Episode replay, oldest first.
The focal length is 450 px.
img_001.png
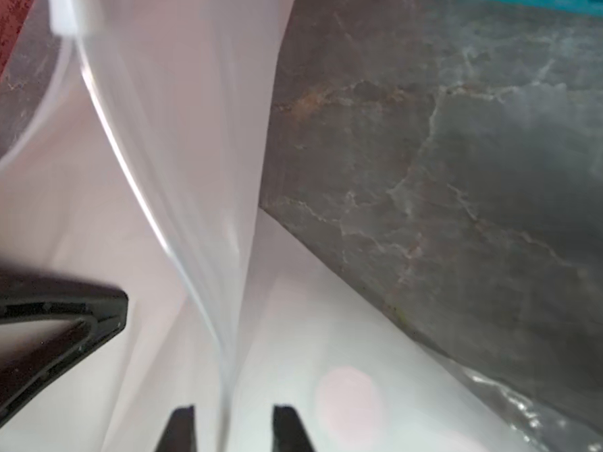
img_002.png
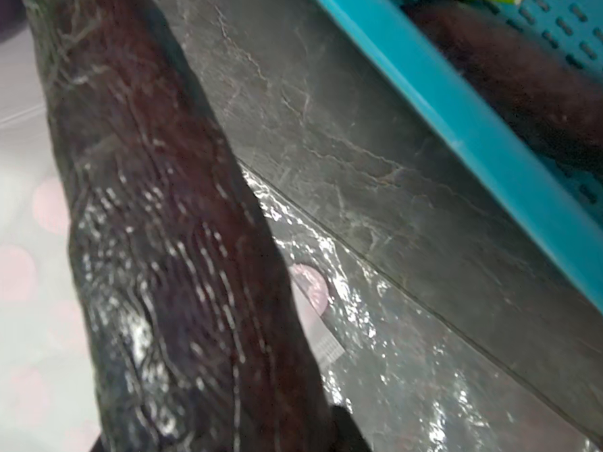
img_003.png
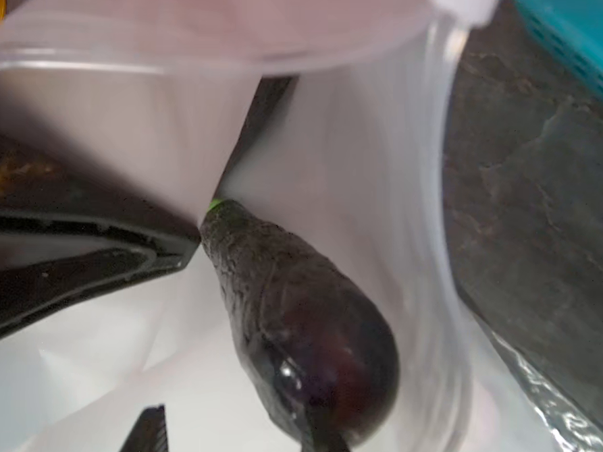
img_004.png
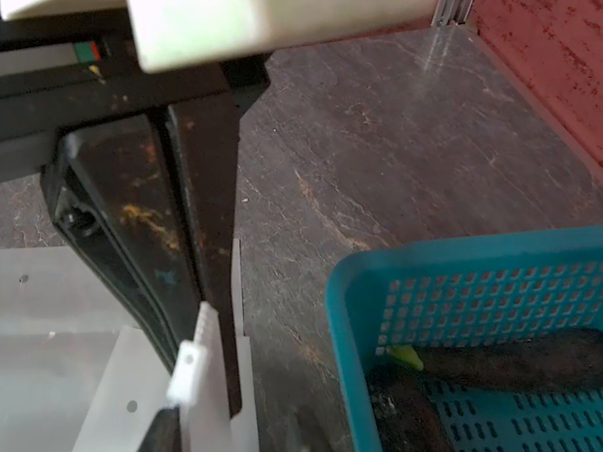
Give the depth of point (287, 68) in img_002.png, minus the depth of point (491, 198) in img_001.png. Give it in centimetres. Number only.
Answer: 5.5
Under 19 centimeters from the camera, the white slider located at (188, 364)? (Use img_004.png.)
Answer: Yes
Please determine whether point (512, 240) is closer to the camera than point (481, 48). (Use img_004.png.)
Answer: Yes
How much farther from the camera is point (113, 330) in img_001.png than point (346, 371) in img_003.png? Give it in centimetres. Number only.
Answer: 6.6
